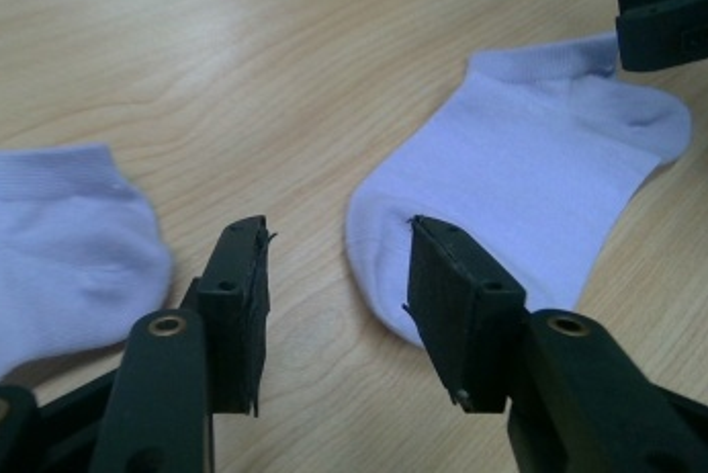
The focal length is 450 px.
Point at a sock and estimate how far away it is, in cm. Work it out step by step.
Position in the image: (526, 162)
Edges: (431, 120), (592, 261)
Span in pixels = √((592 - 431)² + (261 - 120)²) = 214 px
True span ≈ 8.2 cm
Depth = focal length · true span / span in pixels = 450 · 8.2 / 214 = 17.2 cm
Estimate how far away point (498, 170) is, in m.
0.178
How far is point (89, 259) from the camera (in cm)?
13.9
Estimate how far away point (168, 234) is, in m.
0.153
